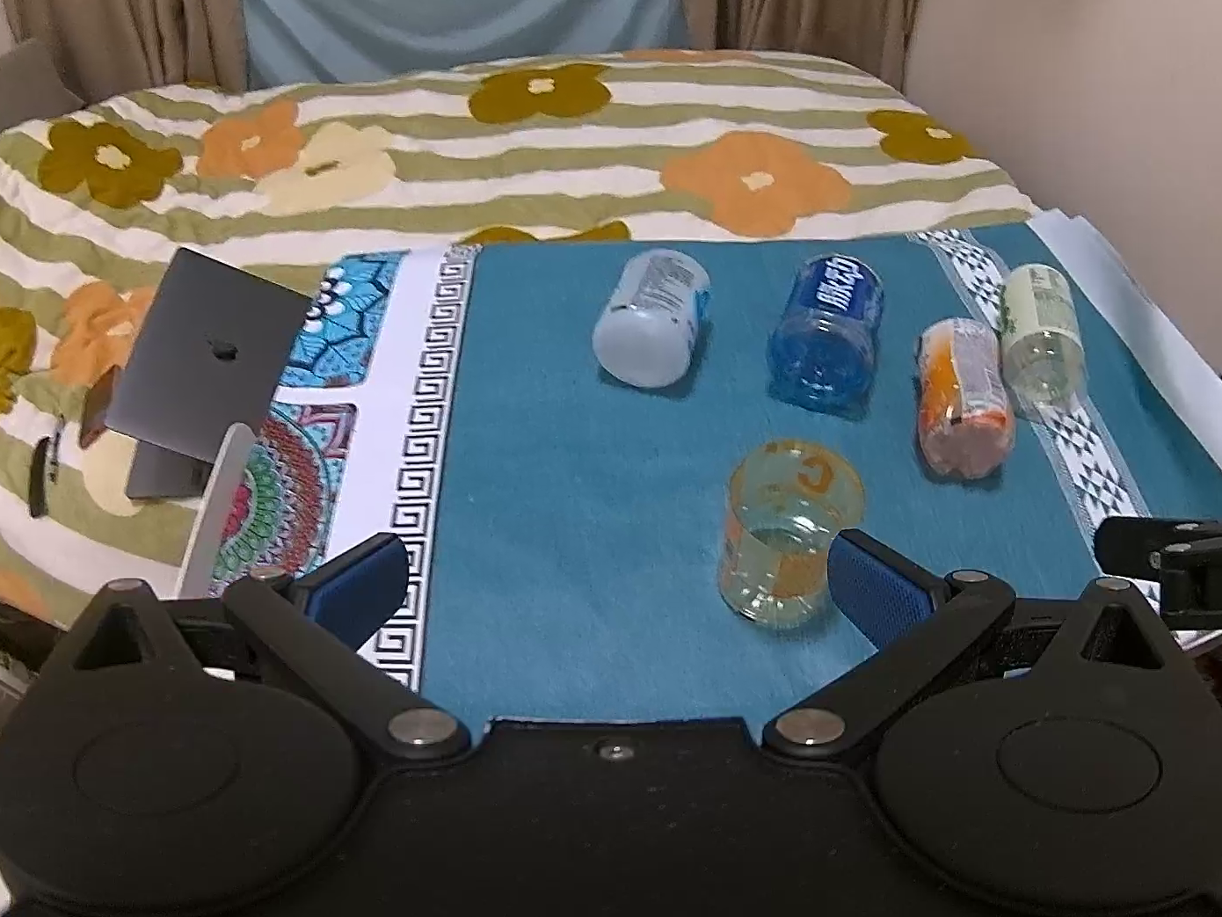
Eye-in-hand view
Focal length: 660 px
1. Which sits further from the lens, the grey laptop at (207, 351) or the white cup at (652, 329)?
I think the grey laptop.
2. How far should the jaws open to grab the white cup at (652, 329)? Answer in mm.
The white cup at (652, 329): about 59 mm.
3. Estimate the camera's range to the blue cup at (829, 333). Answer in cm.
The camera is 35.7 cm from the blue cup at (829, 333).
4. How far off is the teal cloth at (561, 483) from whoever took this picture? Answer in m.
The teal cloth at (561, 483) sits about 0.365 m away.
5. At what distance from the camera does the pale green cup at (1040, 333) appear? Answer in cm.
36.3 cm from the camera.
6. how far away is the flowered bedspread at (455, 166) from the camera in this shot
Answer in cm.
Depth: 96.2 cm.
